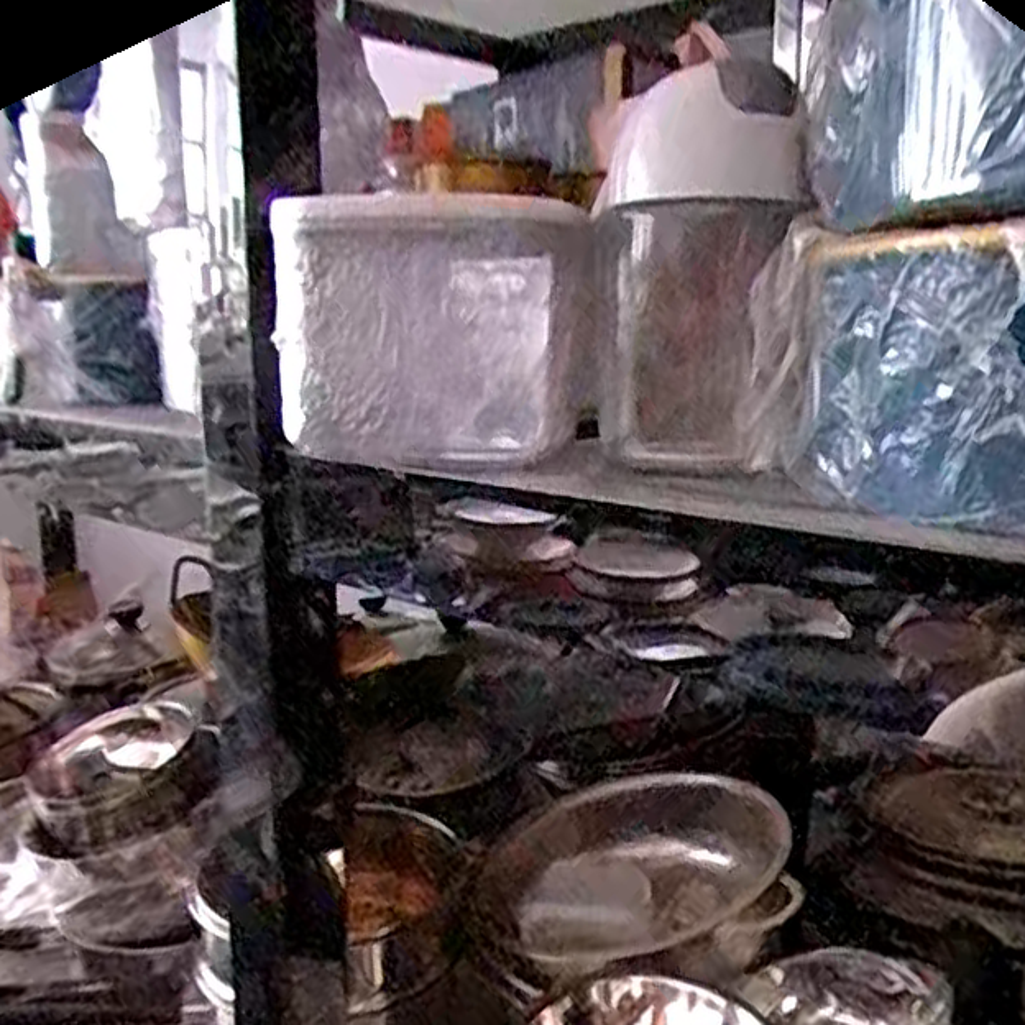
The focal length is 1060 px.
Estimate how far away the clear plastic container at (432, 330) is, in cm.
38.3
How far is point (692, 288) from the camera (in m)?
0.317
